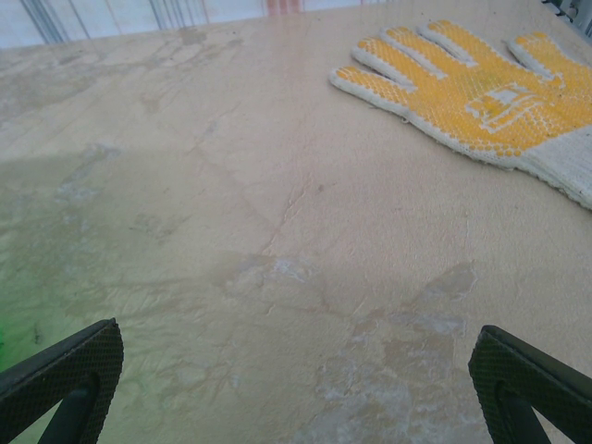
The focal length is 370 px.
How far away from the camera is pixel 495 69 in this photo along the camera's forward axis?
261mm

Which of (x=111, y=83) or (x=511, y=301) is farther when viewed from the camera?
(x=111, y=83)

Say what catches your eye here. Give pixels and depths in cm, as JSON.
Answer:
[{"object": "yellow glove", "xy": [472, 92], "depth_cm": 24.7}]

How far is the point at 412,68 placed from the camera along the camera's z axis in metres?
0.272

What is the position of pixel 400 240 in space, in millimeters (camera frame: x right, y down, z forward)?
(55, 10, 188)

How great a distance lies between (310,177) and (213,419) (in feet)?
0.454

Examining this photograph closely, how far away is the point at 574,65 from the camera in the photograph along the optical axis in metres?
0.256

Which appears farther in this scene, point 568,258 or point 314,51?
point 314,51

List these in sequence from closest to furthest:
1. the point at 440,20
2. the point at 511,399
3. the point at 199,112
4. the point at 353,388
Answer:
the point at 511,399 → the point at 353,388 → the point at 199,112 → the point at 440,20

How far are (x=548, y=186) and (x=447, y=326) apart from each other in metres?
0.106

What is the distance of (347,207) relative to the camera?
0.205 metres

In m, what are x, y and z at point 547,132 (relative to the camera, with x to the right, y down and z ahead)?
(0.149, -0.051, 0.213)

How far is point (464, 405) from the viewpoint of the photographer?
0.139 meters

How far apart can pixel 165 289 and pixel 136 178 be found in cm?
9.1

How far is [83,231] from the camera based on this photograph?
21.4 cm

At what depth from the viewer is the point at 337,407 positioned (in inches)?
5.62

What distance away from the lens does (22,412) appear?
0.209 feet

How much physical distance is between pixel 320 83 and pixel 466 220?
160 mm
